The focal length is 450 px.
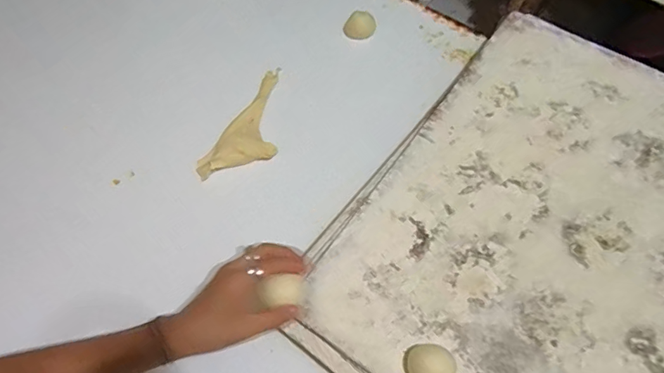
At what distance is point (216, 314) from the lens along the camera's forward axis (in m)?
0.384

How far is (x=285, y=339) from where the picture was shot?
0.530 meters

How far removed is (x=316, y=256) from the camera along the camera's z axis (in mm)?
542

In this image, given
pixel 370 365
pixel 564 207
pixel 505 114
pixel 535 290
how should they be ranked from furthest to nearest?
1. pixel 505 114
2. pixel 564 207
3. pixel 535 290
4. pixel 370 365

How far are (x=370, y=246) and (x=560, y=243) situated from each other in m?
0.224

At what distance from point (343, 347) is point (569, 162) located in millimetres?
381

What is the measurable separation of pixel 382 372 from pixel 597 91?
0.495 metres

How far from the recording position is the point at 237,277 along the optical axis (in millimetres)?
394

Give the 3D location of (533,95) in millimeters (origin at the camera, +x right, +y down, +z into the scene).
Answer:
(273, -122, 681)

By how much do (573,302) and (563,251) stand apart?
0.061 m

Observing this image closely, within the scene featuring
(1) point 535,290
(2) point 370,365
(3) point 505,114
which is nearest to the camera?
(2) point 370,365

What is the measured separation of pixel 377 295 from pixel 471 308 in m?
0.105

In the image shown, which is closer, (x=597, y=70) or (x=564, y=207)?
(x=564, y=207)

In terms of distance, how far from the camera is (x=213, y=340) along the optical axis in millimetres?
384

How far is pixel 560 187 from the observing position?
2.008 ft

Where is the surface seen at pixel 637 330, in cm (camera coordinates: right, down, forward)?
(32.8, 16.1, 53.1)

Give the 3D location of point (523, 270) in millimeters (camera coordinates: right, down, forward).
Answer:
(218, 100, 554)

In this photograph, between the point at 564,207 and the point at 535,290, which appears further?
the point at 564,207

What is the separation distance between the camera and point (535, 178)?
61.7 centimetres

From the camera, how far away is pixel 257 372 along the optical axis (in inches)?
20.25

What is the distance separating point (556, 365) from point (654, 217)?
23.2cm

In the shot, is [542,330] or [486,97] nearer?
[542,330]

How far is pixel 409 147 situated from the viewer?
625 millimetres
